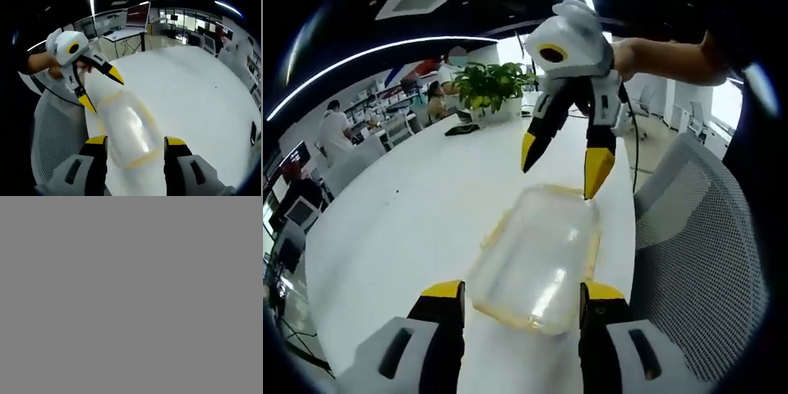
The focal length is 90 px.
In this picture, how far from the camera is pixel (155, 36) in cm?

Roughly 349.3cm

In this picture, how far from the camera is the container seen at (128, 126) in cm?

Roughly 24.1cm

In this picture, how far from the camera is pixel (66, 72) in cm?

Roughly 14.2cm

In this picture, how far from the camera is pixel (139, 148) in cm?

Roughly 19.9cm

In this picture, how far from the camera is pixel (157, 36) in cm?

Roughly 355.2cm

